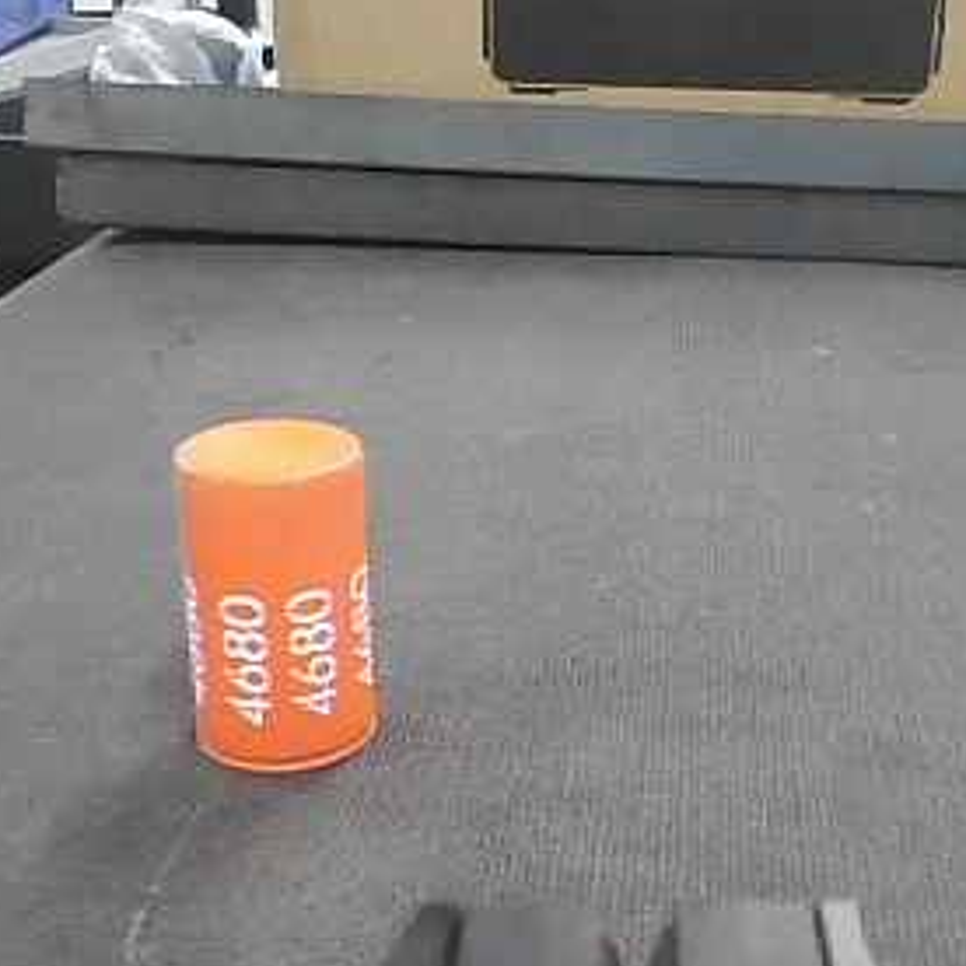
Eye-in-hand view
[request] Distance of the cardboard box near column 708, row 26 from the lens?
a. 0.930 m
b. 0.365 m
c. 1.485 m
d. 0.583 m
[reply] a.
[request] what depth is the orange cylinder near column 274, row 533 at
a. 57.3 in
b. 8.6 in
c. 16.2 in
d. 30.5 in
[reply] c.
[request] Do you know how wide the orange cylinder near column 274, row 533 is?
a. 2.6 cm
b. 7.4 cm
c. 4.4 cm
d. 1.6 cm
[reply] c.
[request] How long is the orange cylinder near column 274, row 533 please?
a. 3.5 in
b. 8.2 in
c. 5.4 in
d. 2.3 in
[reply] a.
